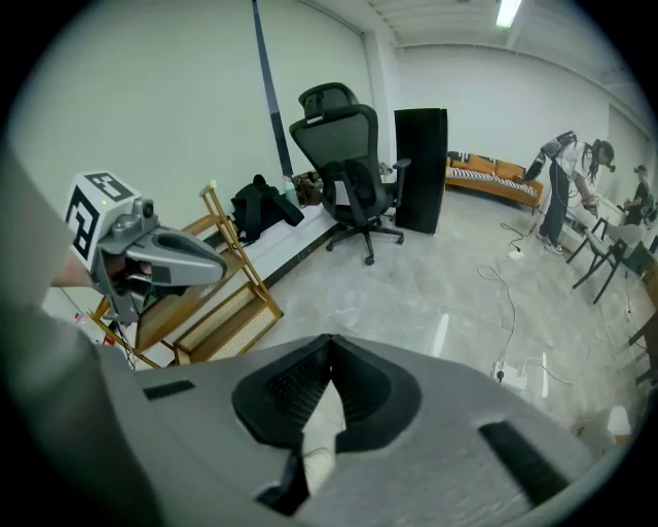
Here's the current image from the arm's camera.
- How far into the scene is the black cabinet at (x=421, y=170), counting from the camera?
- Around 41.2 inches.
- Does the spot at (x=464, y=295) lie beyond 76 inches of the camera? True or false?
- False.
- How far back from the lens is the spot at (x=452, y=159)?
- Around 83.1 inches.
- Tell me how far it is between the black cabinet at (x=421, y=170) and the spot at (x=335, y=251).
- Around 39.7 inches.
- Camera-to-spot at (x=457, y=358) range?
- Around 22.0 inches.
